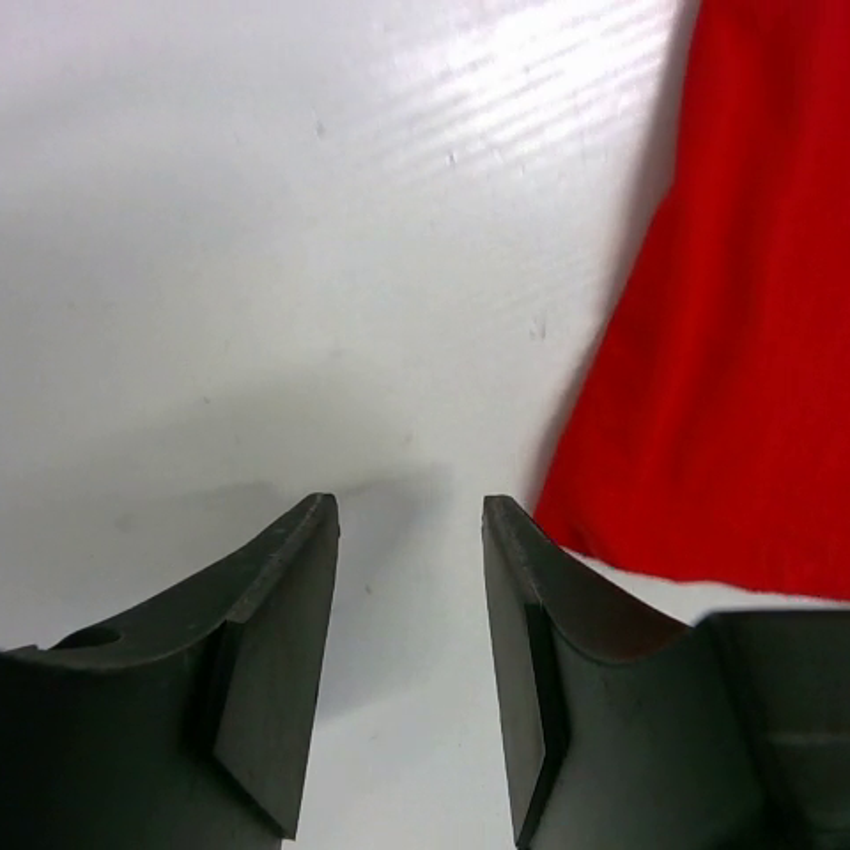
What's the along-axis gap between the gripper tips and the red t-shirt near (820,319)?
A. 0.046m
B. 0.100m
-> A.
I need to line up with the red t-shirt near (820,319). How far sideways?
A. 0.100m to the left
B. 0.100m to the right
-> B.
